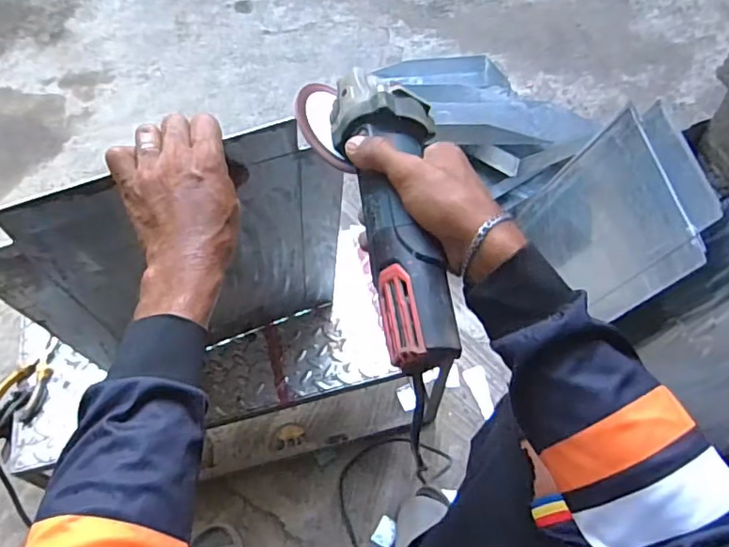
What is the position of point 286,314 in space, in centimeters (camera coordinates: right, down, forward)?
(-12.9, 6.8, 91.0)

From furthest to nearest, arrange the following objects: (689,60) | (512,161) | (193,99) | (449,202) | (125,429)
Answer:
(689,60), (193,99), (512,161), (449,202), (125,429)

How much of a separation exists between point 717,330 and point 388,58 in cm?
130.3

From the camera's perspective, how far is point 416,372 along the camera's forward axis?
385 millimetres

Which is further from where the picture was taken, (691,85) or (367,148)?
(691,85)

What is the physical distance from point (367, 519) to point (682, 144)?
0.884 metres

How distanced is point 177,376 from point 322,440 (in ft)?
2.633

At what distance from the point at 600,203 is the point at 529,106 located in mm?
588

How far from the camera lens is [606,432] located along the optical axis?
0.328 metres

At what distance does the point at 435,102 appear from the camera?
147.0 cm

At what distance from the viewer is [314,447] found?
1.111 meters

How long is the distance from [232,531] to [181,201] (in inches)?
32.40

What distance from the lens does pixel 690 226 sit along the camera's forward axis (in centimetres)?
90.4

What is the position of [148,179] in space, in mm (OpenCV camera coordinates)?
(-166, -72, 421)

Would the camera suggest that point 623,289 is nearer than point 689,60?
Yes

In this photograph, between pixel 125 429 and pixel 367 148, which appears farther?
pixel 367 148

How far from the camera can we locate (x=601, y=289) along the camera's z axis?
1.084 metres

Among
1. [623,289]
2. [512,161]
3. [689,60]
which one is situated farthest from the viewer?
[689,60]

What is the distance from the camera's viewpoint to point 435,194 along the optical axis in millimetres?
372

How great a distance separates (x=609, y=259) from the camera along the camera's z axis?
1.081 metres

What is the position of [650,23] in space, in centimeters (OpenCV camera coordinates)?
(101.3, -88.3, 194.0)

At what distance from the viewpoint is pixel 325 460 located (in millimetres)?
1099

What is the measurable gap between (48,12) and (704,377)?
229.2cm
